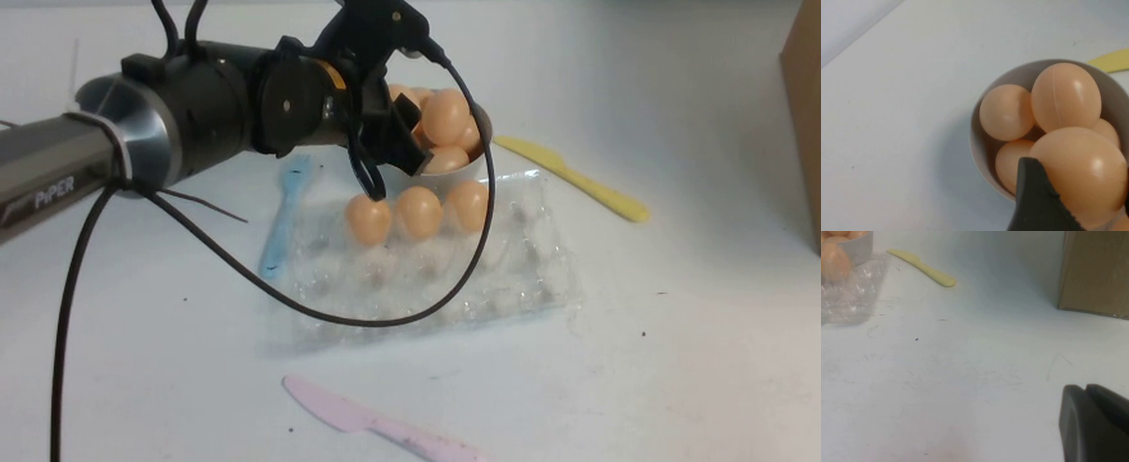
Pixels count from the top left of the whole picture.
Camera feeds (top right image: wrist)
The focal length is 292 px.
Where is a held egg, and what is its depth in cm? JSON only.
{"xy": [1086, 175], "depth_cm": 12.4}
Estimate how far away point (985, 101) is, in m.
0.21
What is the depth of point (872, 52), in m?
0.37
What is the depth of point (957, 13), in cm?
36.4
